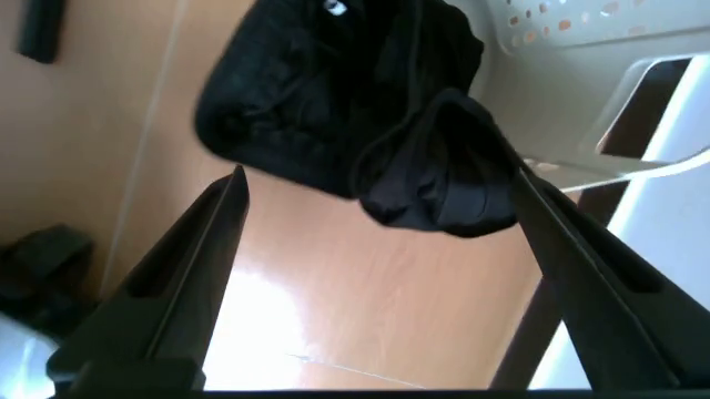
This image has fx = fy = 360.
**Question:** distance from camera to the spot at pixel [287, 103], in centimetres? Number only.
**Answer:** 30.6

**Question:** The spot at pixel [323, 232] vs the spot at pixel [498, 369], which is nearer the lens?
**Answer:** spot at pixel [323, 232]

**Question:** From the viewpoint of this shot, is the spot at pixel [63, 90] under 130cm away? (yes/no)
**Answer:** yes

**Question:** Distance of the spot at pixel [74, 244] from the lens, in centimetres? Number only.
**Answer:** 61.2

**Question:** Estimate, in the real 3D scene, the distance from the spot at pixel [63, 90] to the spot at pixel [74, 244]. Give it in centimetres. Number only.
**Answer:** 25.7

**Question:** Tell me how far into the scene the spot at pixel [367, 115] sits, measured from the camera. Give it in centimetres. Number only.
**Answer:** 29.8

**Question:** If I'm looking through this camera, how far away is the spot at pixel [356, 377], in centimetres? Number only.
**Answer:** 74.8

